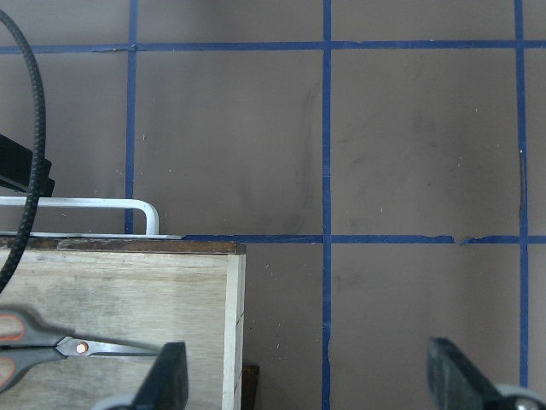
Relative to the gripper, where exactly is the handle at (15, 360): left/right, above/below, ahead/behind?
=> Left by 24.6 centimetres, then down by 10.0 centimetres, then forward by 18.0 centimetres
